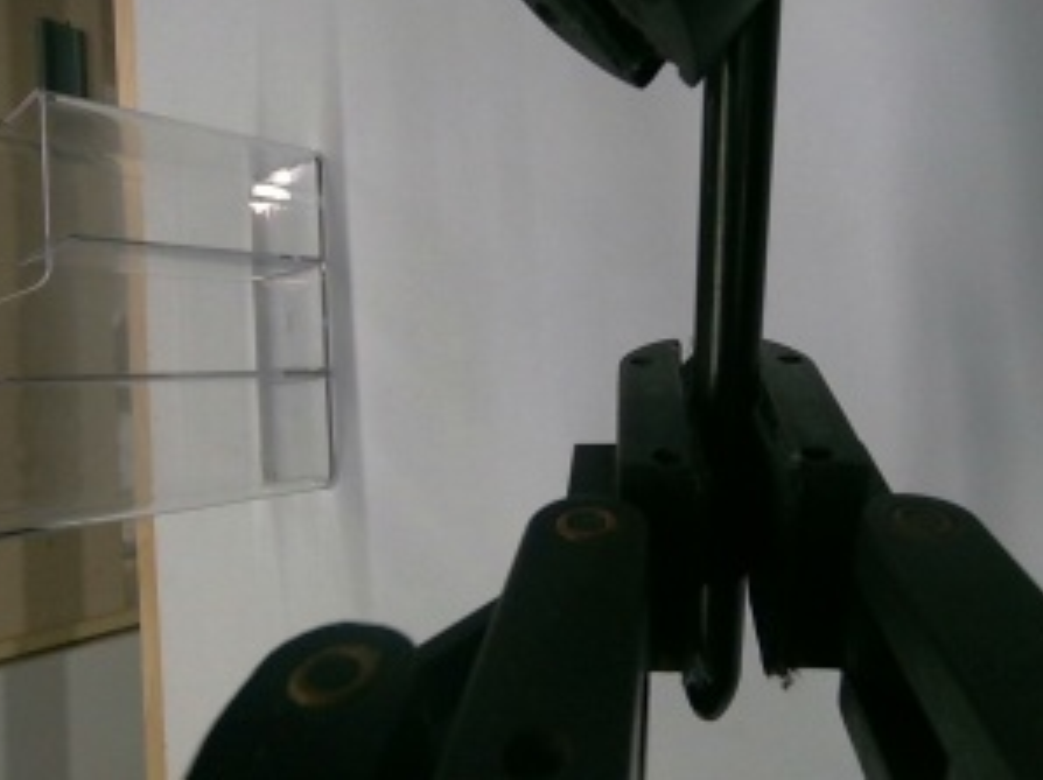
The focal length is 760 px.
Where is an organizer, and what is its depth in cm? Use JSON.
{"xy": [131, 362], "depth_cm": 22.8}
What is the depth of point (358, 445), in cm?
27.1
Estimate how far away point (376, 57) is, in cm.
26.1
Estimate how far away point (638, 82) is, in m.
0.07
